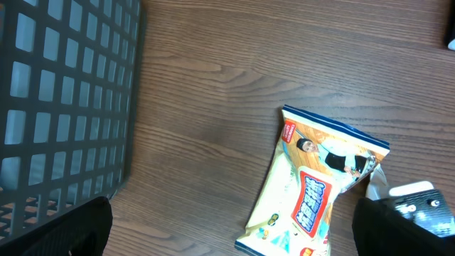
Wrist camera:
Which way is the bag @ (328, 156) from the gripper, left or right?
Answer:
right
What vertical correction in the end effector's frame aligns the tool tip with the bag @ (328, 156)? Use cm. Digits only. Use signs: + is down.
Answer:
8.5
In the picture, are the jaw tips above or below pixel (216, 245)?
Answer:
above
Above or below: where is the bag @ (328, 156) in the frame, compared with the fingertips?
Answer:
above
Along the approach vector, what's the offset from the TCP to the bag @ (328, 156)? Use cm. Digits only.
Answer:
17.2
